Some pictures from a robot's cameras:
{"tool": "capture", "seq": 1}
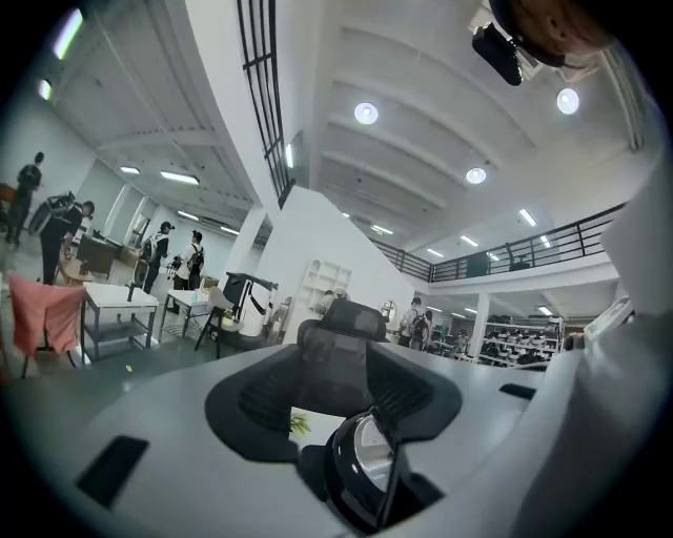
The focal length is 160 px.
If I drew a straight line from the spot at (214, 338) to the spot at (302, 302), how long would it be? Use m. Roughly 1.80 metres in a straight line.
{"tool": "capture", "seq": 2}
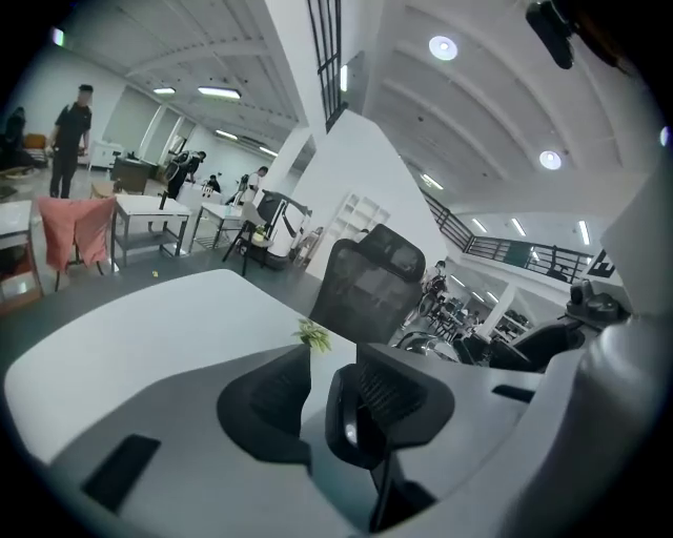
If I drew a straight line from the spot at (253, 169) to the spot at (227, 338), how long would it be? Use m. Best guess: 6.24 metres.
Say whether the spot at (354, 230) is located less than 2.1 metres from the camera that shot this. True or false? False.
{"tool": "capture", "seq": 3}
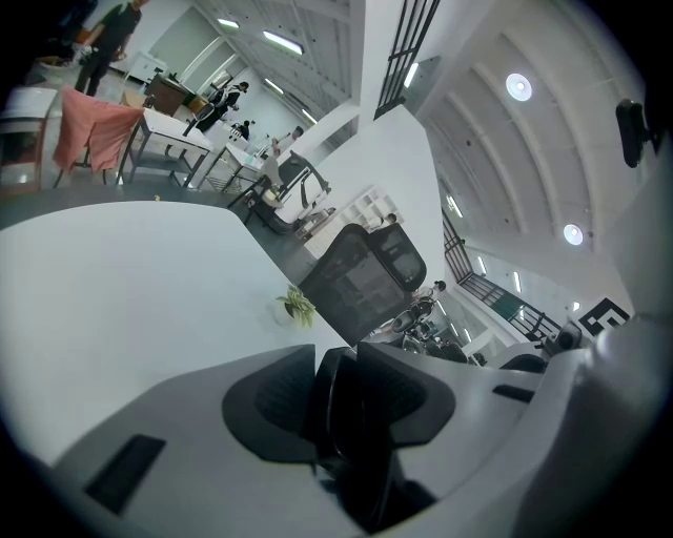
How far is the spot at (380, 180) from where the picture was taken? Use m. I'd estimate 3.03 metres.
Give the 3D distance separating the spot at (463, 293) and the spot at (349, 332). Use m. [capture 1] They're about 4.98 metres apart.
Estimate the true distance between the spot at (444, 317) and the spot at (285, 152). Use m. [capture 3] 6.53 metres
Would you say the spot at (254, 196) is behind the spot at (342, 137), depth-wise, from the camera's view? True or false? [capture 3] False.
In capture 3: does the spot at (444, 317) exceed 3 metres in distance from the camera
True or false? True.
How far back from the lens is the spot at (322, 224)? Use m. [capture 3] Depth: 3.07 metres.
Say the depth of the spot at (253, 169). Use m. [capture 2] It's 4.77 metres away.
